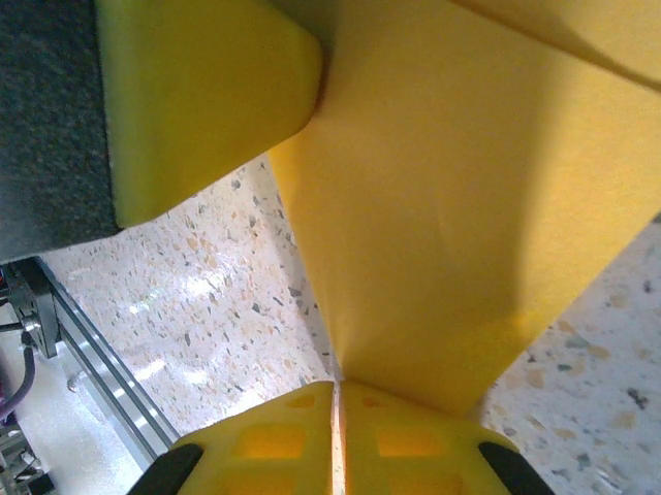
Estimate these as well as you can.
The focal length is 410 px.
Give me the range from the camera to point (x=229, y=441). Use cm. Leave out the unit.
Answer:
6.5
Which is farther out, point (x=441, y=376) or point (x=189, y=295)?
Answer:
point (x=189, y=295)
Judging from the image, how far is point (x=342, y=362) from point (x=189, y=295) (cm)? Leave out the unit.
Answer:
6.6
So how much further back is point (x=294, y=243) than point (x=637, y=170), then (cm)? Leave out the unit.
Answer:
4.5
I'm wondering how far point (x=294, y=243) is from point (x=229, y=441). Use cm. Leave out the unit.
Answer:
4.2
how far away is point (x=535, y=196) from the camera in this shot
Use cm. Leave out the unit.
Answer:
5.3
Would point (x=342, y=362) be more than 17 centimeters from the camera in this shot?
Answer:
Nope.
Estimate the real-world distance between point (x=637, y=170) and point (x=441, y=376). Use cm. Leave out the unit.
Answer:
4.4
